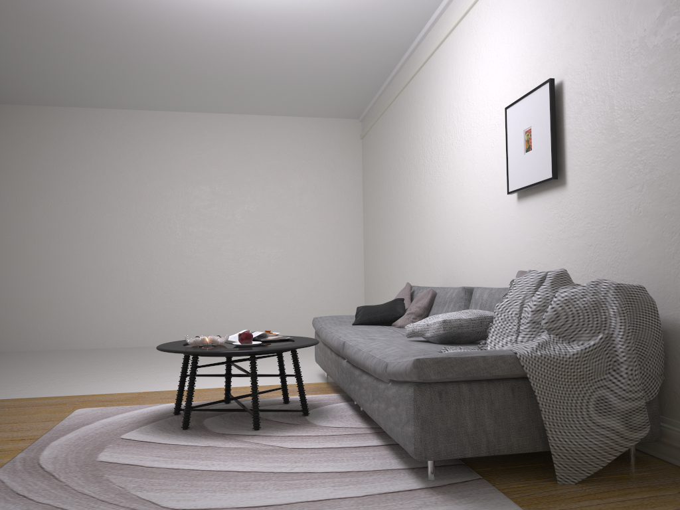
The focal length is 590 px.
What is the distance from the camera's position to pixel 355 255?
855cm

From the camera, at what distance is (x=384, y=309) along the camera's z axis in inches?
179

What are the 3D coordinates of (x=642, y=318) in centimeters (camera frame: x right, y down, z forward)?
(115, 26, 243)

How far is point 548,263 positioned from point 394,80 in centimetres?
402

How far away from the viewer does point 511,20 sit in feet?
12.9

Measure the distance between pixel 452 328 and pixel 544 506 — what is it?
1109 millimetres

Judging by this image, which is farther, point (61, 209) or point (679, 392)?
point (61, 209)

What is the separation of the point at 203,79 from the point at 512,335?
547 centimetres

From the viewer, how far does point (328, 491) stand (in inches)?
85.7

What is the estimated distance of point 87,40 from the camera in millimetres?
5759

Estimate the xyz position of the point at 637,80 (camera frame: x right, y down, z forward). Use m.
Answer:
(1.25, -0.80, 2.70)

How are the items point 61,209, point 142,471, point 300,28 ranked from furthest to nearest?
point 61,209, point 300,28, point 142,471

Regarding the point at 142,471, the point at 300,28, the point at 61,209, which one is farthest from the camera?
the point at 61,209

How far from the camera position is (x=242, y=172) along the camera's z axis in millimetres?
8275

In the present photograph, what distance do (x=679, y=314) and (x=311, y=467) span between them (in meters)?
1.66

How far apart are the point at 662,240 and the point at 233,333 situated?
21.3ft

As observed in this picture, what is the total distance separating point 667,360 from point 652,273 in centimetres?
38

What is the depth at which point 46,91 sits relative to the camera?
720 centimetres

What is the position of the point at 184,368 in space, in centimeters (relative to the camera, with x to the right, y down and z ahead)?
(-107, 68, 352)

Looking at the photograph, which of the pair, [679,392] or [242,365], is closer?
[679,392]

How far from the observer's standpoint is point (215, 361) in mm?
6194

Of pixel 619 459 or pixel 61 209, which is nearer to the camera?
pixel 619 459

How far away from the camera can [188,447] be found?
282 cm
